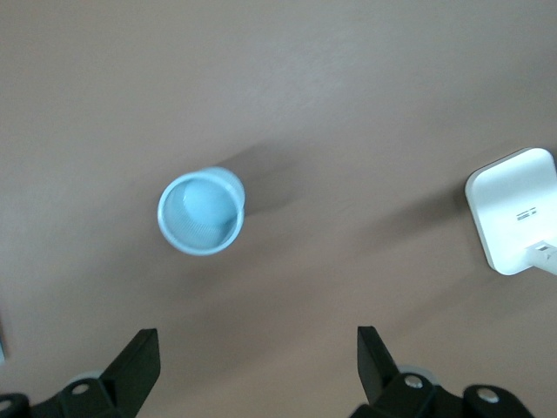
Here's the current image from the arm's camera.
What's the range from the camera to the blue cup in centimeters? It's 45.0 centimeters away.
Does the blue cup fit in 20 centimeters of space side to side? yes
